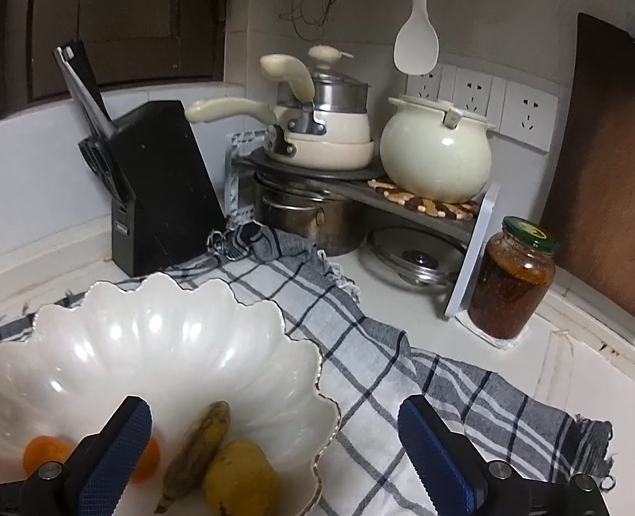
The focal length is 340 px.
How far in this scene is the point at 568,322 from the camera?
1.465 ft

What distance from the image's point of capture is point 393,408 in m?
0.290

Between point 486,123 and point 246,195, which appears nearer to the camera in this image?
point 486,123

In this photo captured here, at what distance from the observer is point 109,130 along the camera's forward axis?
31.4 cm

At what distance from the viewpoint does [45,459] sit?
145 mm

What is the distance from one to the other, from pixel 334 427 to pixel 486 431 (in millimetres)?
187

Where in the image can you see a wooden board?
[629,171]

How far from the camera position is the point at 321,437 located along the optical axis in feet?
0.650

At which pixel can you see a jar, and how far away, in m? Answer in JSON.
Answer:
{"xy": [509, 283], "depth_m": 0.371}

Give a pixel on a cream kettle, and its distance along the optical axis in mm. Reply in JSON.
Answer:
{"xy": [434, 155], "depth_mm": 398}

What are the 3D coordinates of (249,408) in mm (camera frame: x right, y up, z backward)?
(-56, -126, -263)

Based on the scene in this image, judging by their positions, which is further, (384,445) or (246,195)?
(246,195)

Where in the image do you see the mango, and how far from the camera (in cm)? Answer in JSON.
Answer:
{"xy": [240, 483], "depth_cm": 16.2}

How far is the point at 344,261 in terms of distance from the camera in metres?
0.536

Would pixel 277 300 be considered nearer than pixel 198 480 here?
No

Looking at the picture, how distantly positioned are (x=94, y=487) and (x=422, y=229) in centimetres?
57.4

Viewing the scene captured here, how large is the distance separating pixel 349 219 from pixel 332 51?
0.873 feet

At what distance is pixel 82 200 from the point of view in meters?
0.411

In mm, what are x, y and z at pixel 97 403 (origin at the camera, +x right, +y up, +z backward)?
(-194, -125, -236)

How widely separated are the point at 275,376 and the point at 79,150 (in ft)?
1.338

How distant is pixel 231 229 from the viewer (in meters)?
0.506
